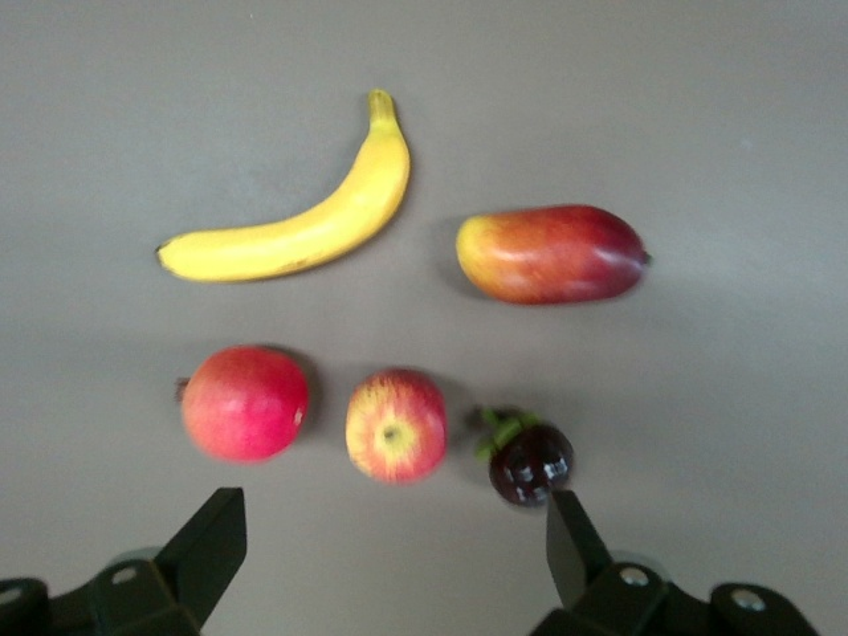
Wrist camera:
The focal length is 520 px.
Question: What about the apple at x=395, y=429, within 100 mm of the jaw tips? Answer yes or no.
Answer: No

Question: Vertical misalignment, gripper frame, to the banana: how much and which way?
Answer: 93 mm up

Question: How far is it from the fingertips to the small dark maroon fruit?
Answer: Around 193 mm

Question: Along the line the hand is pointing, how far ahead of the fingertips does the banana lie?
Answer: Around 178 mm

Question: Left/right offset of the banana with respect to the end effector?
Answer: 105 mm left

